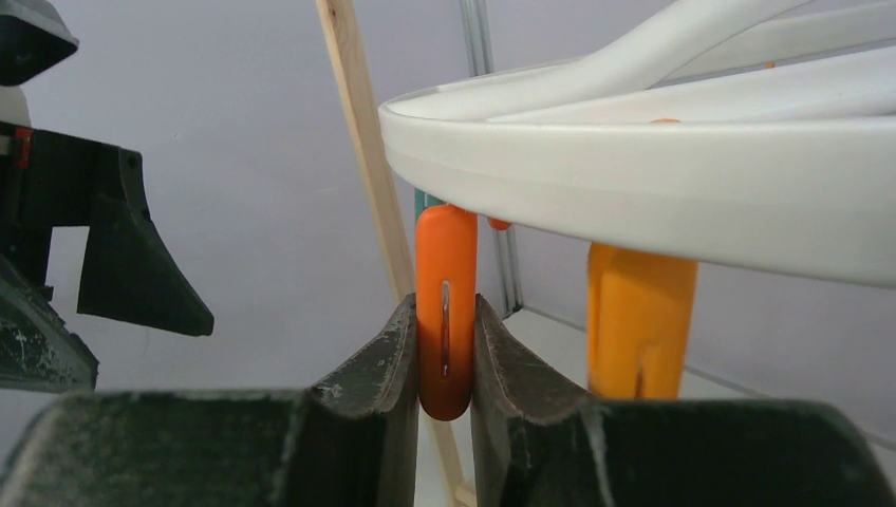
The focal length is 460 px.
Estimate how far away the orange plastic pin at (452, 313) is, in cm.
11.3
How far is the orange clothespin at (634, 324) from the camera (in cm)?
8.6
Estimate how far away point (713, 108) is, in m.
0.082
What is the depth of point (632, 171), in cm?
6.7
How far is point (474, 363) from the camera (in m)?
0.108
